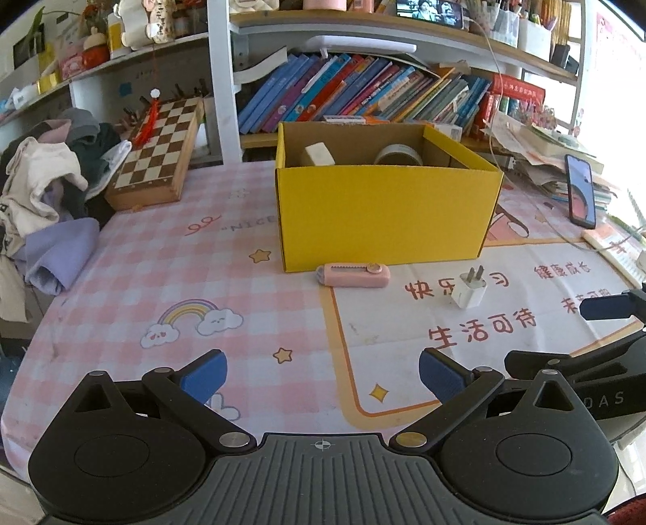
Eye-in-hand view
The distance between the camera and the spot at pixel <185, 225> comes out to 40 cm.
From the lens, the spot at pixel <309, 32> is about 60 cm away.
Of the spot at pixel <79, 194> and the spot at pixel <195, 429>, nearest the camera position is the spot at pixel <195, 429>.
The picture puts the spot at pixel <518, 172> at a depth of 62 cm.
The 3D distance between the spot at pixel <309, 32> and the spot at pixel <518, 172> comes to 66 cm.
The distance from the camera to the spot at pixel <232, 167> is 57 cm.
